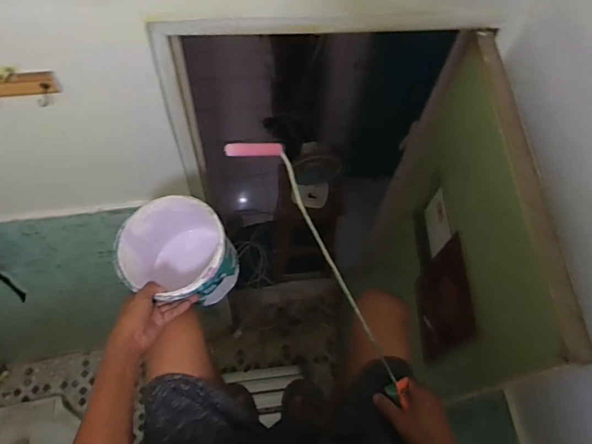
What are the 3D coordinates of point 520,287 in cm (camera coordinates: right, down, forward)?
(35.7, 10.4, 67.3)

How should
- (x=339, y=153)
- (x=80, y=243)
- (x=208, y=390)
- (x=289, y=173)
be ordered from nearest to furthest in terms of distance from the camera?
(x=208, y=390)
(x=289, y=173)
(x=80, y=243)
(x=339, y=153)

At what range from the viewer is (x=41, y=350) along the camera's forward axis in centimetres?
217.7

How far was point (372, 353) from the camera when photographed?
0.66 metres

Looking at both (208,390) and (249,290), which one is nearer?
(208,390)

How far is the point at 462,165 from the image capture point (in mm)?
847

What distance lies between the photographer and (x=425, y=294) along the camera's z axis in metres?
1.04

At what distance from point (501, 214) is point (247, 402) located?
706 millimetres

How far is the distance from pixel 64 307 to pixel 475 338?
1996 mm

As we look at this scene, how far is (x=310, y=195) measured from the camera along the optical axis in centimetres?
198.8

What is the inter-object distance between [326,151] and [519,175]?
208.1 centimetres

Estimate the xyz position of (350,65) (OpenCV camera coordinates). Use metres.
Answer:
(0.294, -0.832, 2.285)

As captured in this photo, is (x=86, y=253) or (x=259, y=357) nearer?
(x=86, y=253)

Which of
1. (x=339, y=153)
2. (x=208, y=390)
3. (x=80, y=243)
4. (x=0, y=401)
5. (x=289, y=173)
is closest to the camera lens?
(x=208, y=390)

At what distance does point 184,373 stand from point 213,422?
0.269 ft

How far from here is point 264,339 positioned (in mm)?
2542

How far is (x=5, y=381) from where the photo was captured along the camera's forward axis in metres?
2.13

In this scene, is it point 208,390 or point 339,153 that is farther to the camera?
point 339,153

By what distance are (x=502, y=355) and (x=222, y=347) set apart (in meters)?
1.95

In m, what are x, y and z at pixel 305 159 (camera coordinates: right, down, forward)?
(0.045, -0.277, 1.924)

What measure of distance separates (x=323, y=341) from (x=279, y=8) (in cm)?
190.6

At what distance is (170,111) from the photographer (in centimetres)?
89.8

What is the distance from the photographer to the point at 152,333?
627mm
